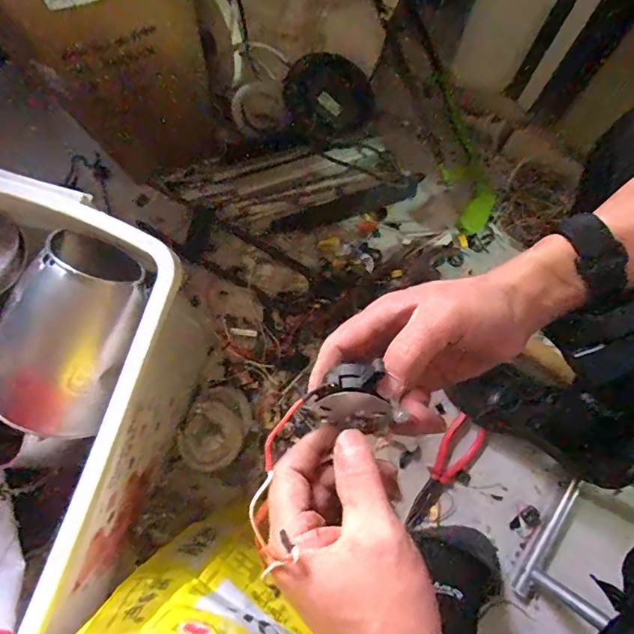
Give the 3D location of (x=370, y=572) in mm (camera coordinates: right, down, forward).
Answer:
(25, 118, 211)

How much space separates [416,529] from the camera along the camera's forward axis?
0.671m

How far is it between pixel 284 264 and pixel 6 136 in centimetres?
49.6

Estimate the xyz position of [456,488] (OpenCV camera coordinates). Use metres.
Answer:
(0.212, 0.262, 0.692)

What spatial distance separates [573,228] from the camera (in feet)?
2.461

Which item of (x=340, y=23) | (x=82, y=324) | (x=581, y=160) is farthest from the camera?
(x=340, y=23)

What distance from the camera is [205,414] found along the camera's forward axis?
27.37 inches

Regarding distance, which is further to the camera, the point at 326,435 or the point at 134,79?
the point at 134,79

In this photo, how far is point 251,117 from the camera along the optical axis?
30.51 inches

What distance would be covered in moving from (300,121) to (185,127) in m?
0.207

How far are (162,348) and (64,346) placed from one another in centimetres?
26.7

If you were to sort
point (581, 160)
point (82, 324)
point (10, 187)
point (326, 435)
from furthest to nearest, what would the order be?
point (581, 160) > point (10, 187) > point (82, 324) > point (326, 435)

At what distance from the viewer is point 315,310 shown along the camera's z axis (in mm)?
761

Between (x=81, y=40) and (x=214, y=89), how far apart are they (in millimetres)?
213

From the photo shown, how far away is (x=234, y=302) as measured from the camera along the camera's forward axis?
0.752 metres

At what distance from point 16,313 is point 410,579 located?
16.43 inches

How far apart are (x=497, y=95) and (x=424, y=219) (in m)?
0.217

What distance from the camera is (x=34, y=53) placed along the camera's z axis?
71.2 cm

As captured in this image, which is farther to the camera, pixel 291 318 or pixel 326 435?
pixel 291 318

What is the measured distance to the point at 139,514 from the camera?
626mm

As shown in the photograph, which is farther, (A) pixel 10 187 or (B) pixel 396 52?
(B) pixel 396 52

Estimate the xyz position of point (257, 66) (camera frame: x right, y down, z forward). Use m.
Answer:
(-0.093, -0.390, 0.707)

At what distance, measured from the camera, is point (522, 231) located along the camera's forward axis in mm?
769
